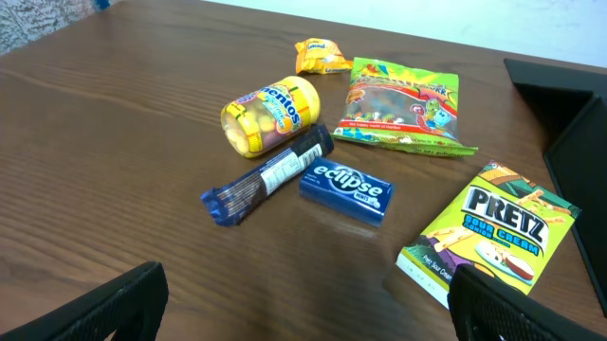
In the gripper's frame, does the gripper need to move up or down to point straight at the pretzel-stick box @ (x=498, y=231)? down
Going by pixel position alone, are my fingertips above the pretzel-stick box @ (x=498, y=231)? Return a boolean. false
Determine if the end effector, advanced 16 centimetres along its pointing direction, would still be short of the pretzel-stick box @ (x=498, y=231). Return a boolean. false
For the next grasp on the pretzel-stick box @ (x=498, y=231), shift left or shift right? right
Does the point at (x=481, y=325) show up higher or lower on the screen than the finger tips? lower
